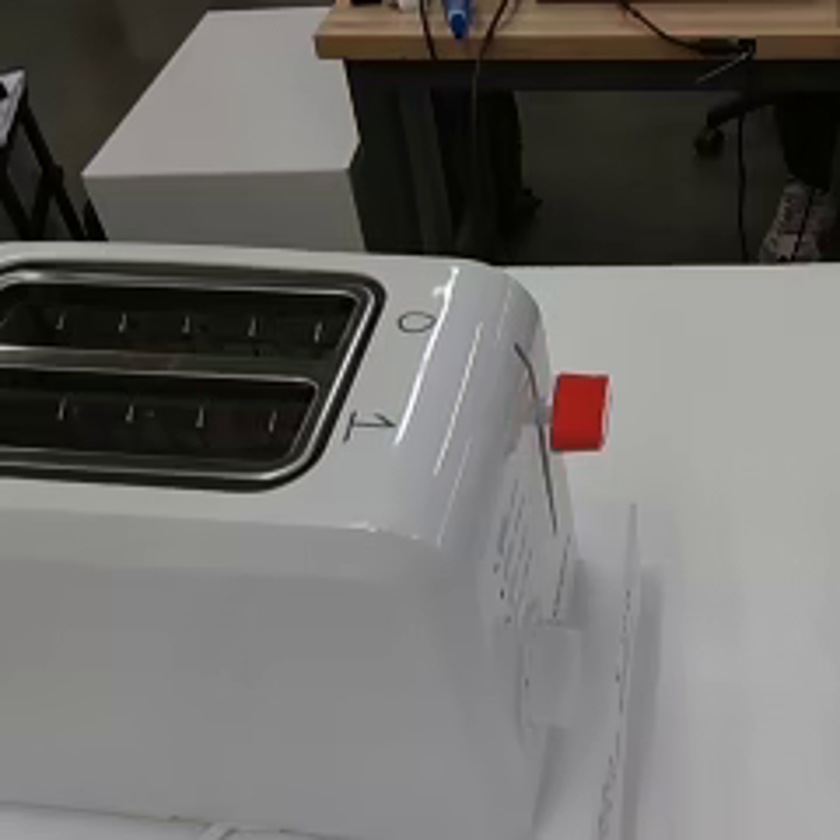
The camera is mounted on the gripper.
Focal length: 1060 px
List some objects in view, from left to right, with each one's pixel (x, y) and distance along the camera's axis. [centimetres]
1. white box: [246, 134]; 154.3 cm
2. white toaster: [288, 540]; 30.9 cm
3. black cable: [705, 47]; 121.1 cm

